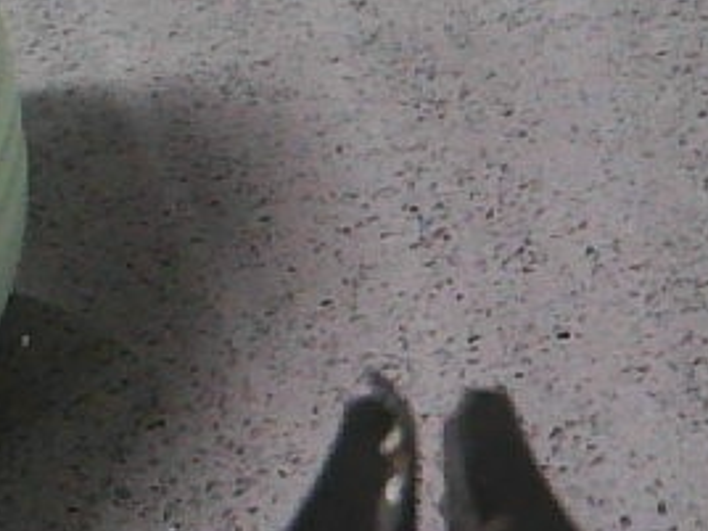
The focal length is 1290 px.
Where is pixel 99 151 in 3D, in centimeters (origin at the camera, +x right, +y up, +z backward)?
(-7.5, 3.4, -38.3)

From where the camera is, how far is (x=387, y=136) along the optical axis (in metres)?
0.355

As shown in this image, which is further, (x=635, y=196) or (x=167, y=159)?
(x=167, y=159)

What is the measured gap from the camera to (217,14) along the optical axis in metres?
0.424

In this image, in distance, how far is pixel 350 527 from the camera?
3.58 inches

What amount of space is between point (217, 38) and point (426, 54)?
0.246ft

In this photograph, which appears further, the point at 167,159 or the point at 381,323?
the point at 167,159

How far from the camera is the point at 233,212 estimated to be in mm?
347

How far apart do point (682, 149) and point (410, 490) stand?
0.785ft

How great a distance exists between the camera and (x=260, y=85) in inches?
15.25

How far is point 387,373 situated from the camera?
29.3cm

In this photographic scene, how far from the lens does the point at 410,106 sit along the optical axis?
1.184ft

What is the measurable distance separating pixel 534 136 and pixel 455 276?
0.173ft

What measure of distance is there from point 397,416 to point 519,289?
19.5 centimetres

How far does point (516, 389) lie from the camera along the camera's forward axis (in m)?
0.280

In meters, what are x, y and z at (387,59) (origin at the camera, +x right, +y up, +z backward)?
(0.010, 0.061, -0.381)

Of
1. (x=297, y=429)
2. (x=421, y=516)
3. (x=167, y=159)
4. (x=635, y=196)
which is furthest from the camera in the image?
(x=167, y=159)

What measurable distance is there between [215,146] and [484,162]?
8.2 centimetres

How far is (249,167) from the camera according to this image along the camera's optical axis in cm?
36.0

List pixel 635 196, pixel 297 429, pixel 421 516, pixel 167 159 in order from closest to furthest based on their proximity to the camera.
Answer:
1. pixel 421 516
2. pixel 297 429
3. pixel 635 196
4. pixel 167 159

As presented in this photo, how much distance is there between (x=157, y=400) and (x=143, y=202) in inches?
2.95

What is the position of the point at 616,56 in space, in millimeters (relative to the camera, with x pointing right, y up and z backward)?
(73, 58, -353)
